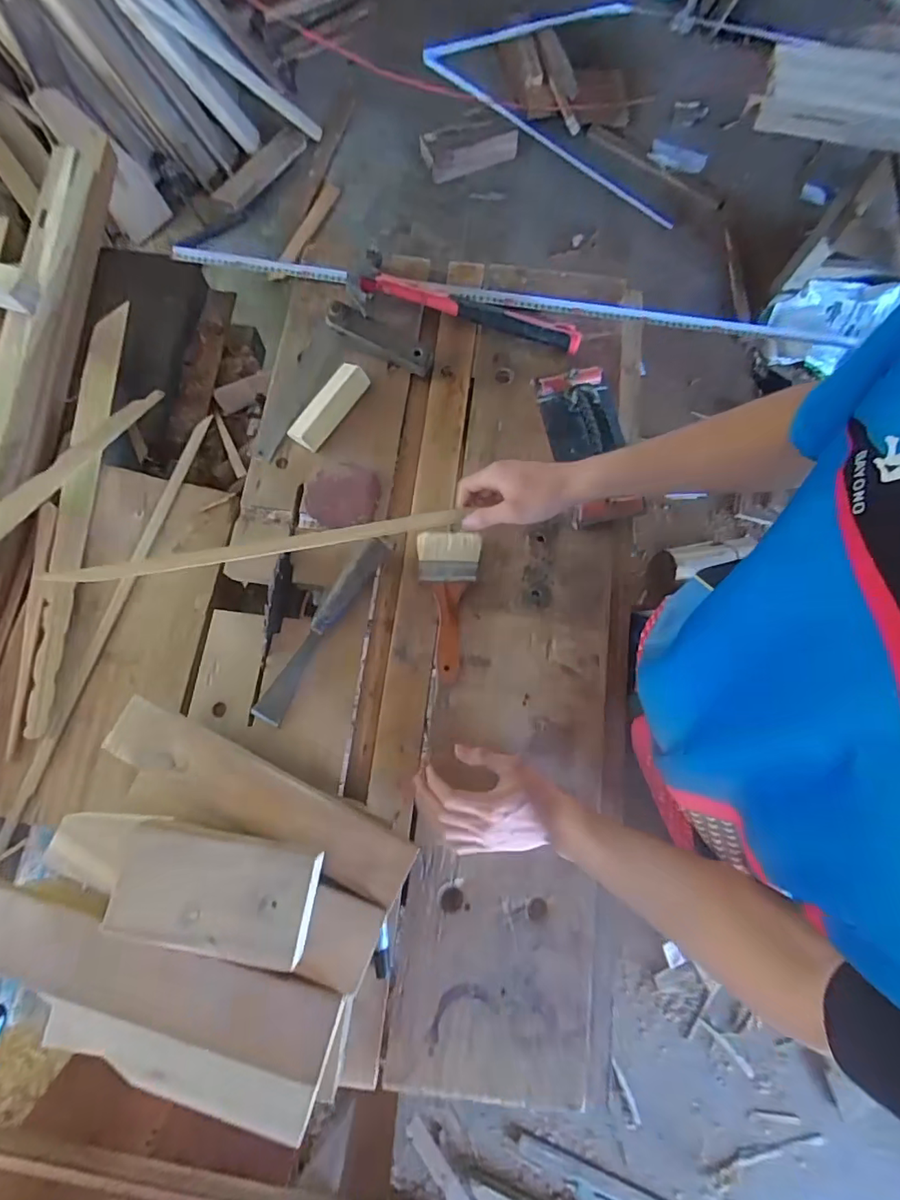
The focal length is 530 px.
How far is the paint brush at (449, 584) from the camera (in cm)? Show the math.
Opposite edges: (451, 529), (451, 683)
Real size across the view ≈ 18.7 cm
Apparent size = 683 - 529 = 154 px
Distance from the camera = focal length · real size / apparent size = 530 · 18.7 / 154 = 64.4 cm
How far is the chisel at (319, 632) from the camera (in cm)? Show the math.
Opposite edges: (379, 540), (263, 722)
Real size across the view ≈ 25.7 cm
Apparent size = √((379 - 263)² + (722 - 540)²) = 216 px
Distance from the camera = focal length · real size / apparent size = 530 · 25.7 / 216 = 63.1 cm
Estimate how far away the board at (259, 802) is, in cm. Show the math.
Opposite edges: (120, 718), (407, 880)
Real size across the view ≈ 33.3 cm
Apparent size = √((407 - 120)² + (880 - 718)²) = 330 px
Distance from the camera = focal length · real size / apparent size = 530 · 33.3 / 330 = 53.5 cm
